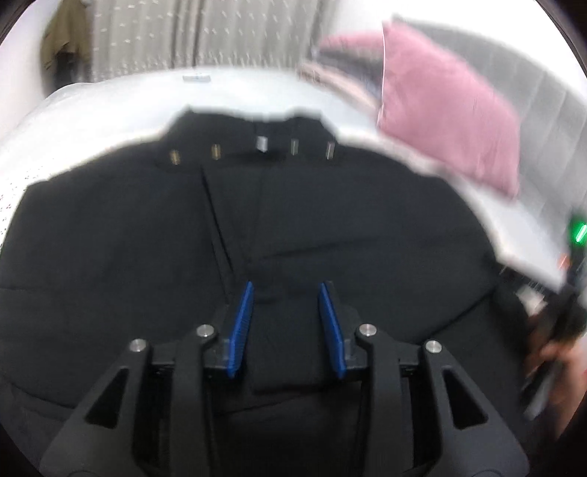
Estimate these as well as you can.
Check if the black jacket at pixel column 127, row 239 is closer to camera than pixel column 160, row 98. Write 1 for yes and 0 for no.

1

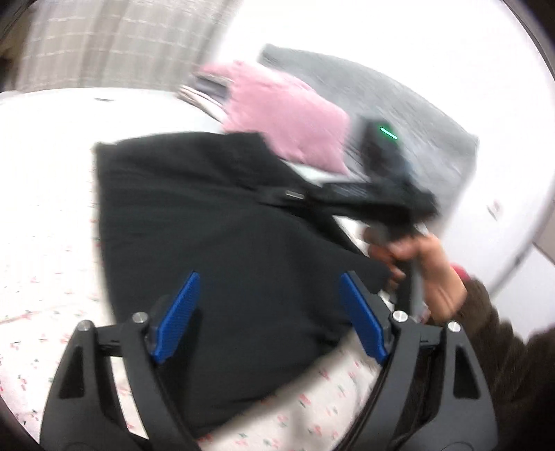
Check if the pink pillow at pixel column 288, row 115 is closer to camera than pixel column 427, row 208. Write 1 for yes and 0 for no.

0

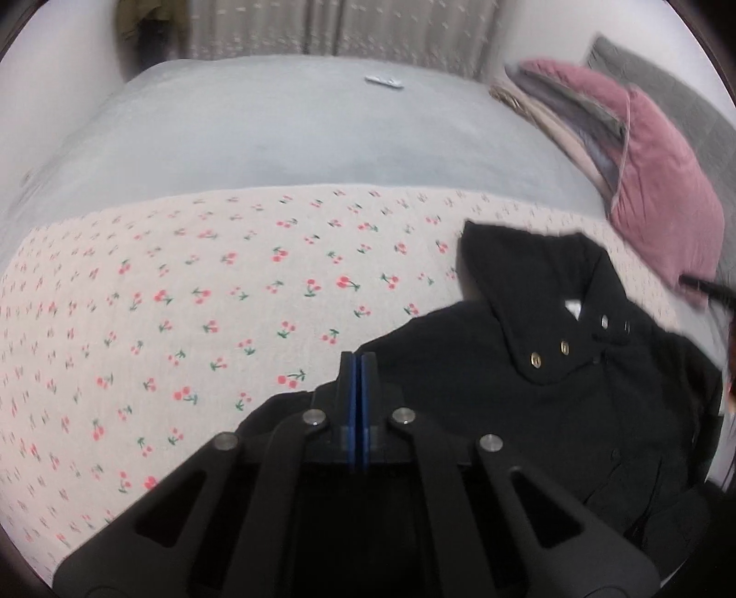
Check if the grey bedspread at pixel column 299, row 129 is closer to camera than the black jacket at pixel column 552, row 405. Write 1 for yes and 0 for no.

0

